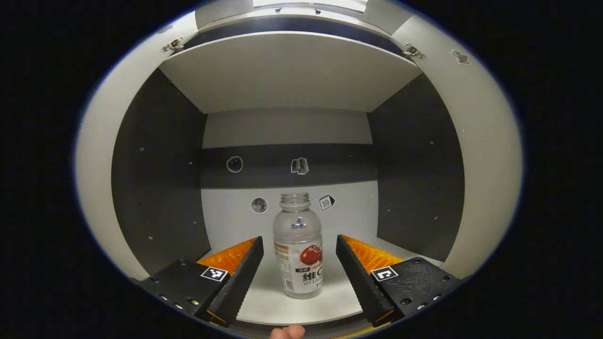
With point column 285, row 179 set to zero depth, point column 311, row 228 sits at -191mm.
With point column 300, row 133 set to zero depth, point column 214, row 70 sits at -185mm.
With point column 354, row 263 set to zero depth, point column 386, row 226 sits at 243mm.
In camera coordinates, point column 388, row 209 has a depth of 329mm.
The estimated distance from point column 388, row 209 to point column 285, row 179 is 278mm.
